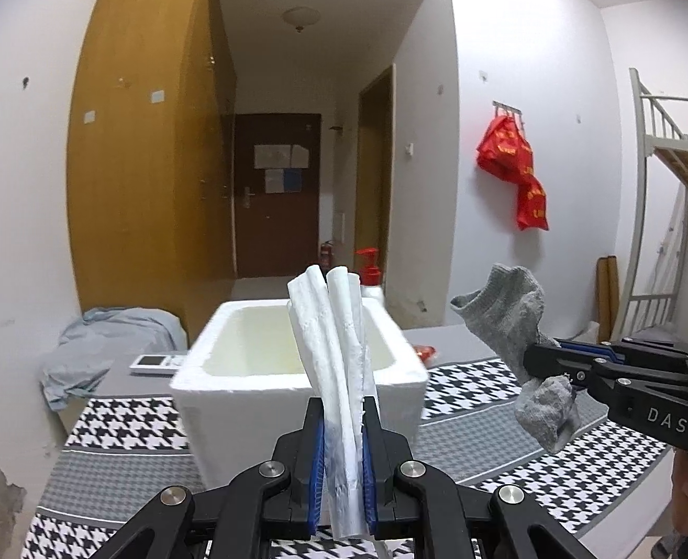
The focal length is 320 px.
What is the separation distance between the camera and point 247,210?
3.733m

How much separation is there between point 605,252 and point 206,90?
9.694 feet

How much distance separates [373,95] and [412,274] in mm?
1692

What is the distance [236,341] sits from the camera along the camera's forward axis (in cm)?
31.4

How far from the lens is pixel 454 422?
38.0 centimetres

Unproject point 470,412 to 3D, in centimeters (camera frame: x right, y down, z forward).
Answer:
(18.0, 18.3, 40.1)

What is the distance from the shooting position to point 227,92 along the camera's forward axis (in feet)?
8.677

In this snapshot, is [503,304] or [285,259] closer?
[503,304]

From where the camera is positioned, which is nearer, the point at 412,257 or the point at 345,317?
the point at 345,317

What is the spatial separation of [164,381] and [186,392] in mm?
345

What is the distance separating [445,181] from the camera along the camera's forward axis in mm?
1519

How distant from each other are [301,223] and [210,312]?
7.068ft

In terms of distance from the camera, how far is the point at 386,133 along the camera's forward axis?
230.9 cm

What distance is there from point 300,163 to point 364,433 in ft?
13.028

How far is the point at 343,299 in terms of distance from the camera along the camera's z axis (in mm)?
127

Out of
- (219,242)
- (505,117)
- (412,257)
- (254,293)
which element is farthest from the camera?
(254,293)

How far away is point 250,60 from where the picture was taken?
9.438 ft

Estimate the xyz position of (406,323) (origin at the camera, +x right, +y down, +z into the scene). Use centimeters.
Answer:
(40.2, 28.2, 204.8)

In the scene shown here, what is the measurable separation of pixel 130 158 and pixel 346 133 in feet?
8.137

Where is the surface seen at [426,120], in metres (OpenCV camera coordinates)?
(0.463, -0.916, 1.632)

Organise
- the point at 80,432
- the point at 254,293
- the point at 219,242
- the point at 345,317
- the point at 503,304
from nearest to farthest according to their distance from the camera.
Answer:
the point at 345,317
the point at 503,304
the point at 80,432
the point at 219,242
the point at 254,293

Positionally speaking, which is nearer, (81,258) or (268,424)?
(268,424)

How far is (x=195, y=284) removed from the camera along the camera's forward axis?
1.634m
